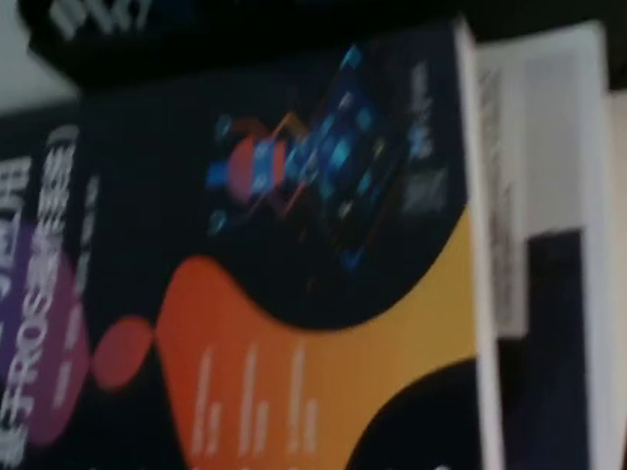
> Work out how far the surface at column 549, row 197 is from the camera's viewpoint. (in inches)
12.0 in.
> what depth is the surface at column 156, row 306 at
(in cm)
30.2 cm.
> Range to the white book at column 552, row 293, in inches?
11.4 in.
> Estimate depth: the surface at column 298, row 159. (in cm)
30.0 cm.
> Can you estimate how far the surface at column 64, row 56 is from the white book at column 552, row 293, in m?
0.219 m.
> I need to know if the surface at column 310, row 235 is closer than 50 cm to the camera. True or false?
True.
